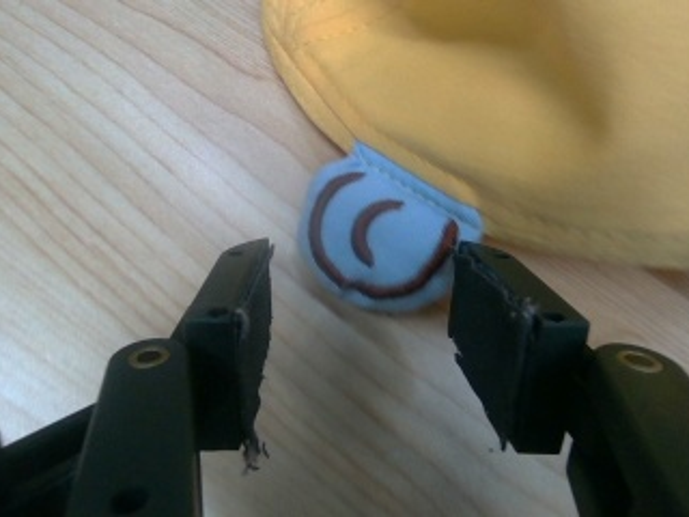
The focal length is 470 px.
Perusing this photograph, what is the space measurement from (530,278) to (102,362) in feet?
0.326

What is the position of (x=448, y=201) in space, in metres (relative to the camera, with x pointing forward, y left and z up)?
(0.114, -0.025, 0.014)

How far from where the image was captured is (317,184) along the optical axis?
0.399 ft

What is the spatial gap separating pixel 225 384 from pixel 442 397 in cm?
7.1

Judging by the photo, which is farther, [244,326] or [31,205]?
[31,205]

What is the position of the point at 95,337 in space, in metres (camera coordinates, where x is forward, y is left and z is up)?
(0.114, 0.063, -0.020)

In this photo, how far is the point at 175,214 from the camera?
0.129m

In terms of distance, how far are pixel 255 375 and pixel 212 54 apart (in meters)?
0.116

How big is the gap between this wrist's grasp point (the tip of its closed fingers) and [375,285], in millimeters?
7

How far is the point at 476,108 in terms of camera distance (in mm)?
116

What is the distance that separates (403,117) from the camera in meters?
0.121

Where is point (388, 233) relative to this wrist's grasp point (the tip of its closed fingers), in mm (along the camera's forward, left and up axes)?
(2, -9, 12)

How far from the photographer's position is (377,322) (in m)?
0.128

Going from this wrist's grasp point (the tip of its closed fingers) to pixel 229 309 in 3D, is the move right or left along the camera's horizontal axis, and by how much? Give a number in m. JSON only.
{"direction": "left", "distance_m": 0.020}

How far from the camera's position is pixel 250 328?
7.7 cm

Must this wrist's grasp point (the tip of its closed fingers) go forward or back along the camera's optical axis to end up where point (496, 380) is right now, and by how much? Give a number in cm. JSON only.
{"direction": "back", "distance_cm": 3.1}

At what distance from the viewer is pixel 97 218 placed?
4.93 inches

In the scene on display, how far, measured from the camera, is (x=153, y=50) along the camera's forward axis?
14.8 cm

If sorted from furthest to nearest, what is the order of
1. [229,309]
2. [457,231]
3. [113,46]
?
[113,46] > [457,231] > [229,309]

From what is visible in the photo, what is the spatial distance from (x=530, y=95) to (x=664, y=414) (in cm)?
7.8

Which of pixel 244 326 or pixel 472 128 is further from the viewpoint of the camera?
pixel 472 128

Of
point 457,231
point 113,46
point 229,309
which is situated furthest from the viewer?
point 113,46

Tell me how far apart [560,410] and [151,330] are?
0.093m

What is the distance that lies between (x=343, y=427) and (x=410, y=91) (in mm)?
88

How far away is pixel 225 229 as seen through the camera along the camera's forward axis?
0.130 metres

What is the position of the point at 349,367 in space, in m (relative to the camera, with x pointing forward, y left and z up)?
(0.123, -0.001, -0.028)

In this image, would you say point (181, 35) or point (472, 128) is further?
point (181, 35)
